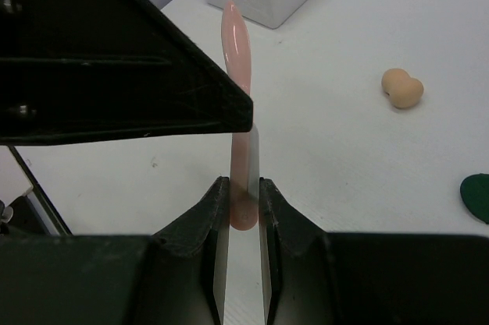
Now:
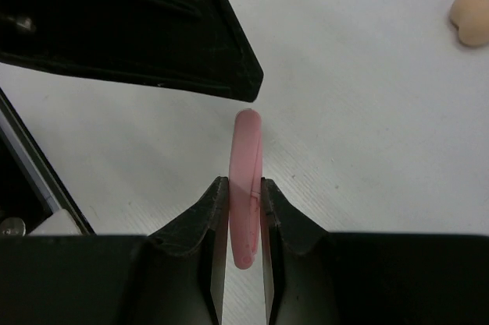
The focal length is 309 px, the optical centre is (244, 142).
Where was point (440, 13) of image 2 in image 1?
[376, 85]
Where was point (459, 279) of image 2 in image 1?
on the gripper
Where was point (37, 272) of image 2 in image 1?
on the gripper
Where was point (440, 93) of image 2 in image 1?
[384, 147]
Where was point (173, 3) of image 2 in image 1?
moved
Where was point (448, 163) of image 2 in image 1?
[398, 203]
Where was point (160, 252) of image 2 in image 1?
on the gripper
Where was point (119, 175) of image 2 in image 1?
hidden
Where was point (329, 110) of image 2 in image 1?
[297, 173]
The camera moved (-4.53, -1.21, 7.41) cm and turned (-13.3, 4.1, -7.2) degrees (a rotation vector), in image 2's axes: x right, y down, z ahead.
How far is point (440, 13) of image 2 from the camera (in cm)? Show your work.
Match in image 1: (376, 85)
Lens distortion: small
Without the rotation = (376, 85) rotated by (13.3, -4.1, 7.2) degrees = (369, 26)
Disparity in x = 369 - 440 = -71 px
Pixels from centre = 369 - 244 = 125 px
Depth = (focal length * move right - pixels from centre * move ahead) / disparity = (309 * (-4.53) - 125 * 7.41) / (-71) = (-1399.77 - 926.25) / (-71) = -2326.02 / (-71) = 32.8 cm
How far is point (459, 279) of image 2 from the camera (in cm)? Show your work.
Match in image 1: it moves with the camera, so can't triangulate
Depth by eye: about 3.0 cm
